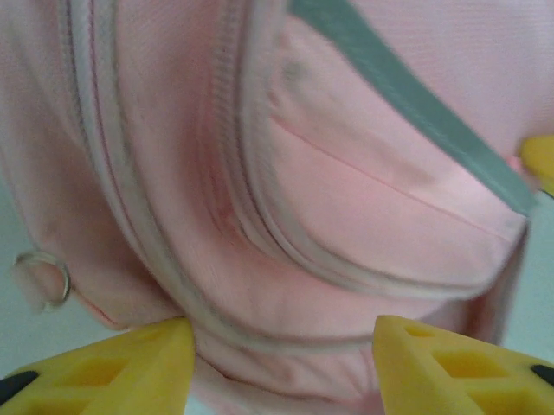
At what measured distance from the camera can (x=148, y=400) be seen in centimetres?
6.5

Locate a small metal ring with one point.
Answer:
(39, 278)

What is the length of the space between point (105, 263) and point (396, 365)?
8.5 cm

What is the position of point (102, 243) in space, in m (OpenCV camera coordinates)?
(-0.052, 0.011, 0.100)

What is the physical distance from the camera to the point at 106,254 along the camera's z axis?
0.101 m

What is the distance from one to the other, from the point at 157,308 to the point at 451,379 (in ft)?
0.271

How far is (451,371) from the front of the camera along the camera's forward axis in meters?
0.072

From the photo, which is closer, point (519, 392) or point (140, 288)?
point (519, 392)

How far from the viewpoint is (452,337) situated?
75 millimetres

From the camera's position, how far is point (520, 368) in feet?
0.205

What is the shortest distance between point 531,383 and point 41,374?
8.8 cm

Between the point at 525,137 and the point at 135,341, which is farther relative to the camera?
the point at 525,137

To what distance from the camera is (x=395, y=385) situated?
77 millimetres

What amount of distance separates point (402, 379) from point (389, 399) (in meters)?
0.012

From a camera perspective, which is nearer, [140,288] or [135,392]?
[135,392]

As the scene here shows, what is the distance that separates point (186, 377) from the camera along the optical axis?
8.8cm

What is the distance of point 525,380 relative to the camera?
0.059 meters

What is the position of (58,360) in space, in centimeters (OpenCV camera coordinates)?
(-4.4, 3.1, 6.8)
